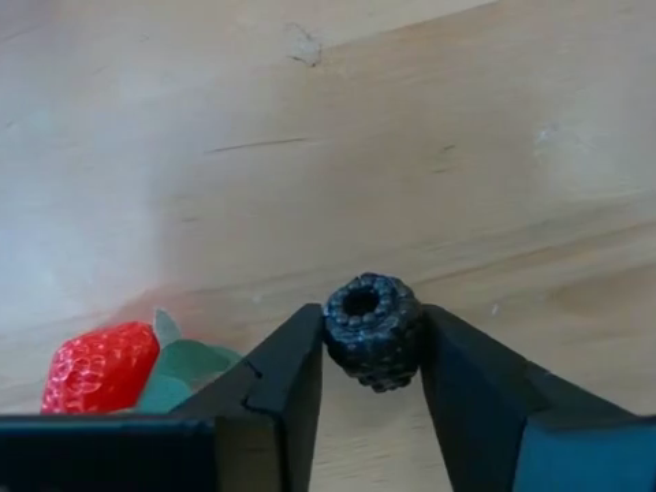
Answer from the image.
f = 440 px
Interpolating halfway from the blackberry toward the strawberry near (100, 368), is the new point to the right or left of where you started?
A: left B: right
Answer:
A
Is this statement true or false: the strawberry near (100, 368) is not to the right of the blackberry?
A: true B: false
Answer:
A
